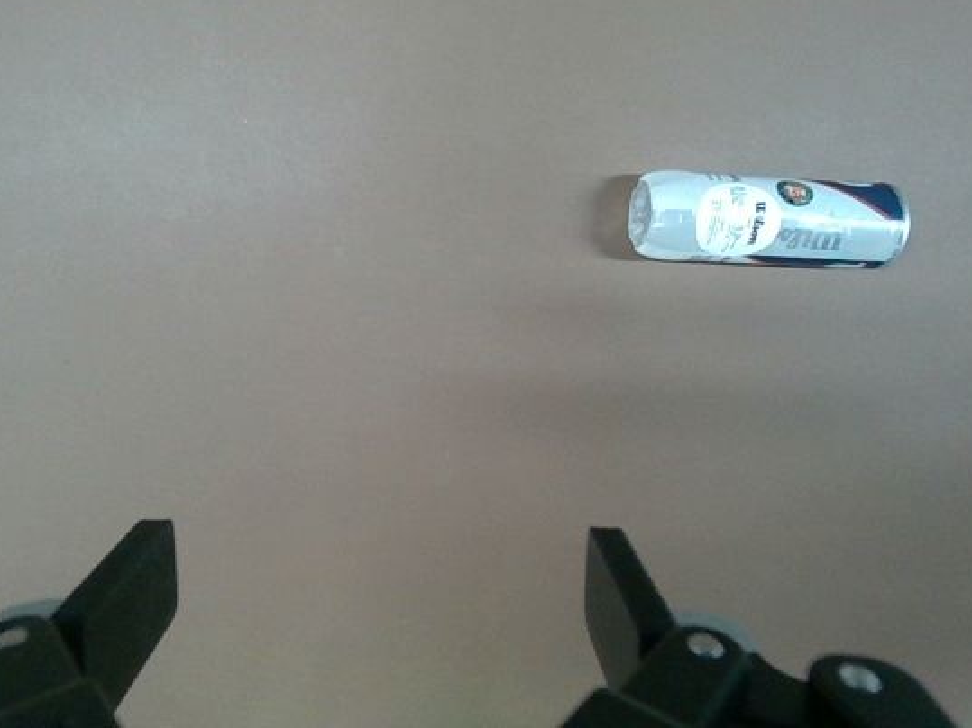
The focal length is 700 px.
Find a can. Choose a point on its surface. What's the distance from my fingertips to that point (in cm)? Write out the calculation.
Where the fingertips would meet: at (381, 567), depth: about 16.4 cm
Can: at (686, 215), depth: about 56.4 cm
Ahead = object depth - fingertip depth = 56.4 - 16.4 = 40.0 cm
Right of the fingertips: about 22.1 cm
Down from the fingertips: about -13.3 cm
Total distance = sqrt(ahead^2 + right^2 + down^2) = sqrt(40.0^2 + 22.1^2 + (-13.3)^2) = 47.6 cm
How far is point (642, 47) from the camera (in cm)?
61.3
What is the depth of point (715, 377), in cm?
65.4
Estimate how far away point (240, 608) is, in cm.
66.6
